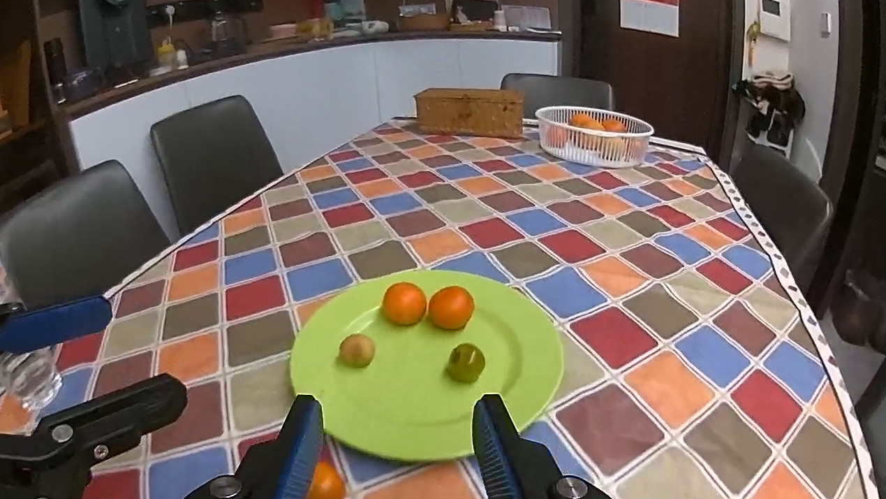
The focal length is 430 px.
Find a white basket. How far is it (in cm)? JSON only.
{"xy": [571, 143], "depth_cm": 79.2}
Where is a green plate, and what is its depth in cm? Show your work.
Pixel: (400, 408)
Opposite edges: (290, 365), (563, 365)
Apparent size = 563 − 290 = 273 px
Physical size ≈ 21.6 cm
Distance from the camera = focal length × physical size ÷ apparent size = 430 × 21.6 ÷ 273 = 34.0 cm
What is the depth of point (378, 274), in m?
0.48
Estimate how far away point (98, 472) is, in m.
0.26
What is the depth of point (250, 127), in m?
1.19
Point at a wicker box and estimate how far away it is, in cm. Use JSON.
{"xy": [478, 112], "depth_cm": 92.5}
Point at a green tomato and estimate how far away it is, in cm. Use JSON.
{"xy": [466, 361], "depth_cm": 31.8}
